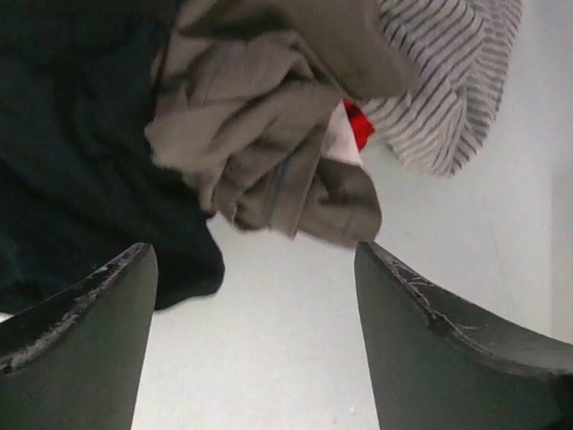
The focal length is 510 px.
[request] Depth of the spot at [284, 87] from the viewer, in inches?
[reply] 8.1
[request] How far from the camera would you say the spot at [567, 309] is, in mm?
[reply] 401
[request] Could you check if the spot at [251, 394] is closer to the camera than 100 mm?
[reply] No.
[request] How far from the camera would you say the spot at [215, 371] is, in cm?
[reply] 29.8
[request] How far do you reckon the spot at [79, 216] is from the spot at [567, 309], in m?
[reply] 0.361
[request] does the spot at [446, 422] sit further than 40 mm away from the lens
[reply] Yes.
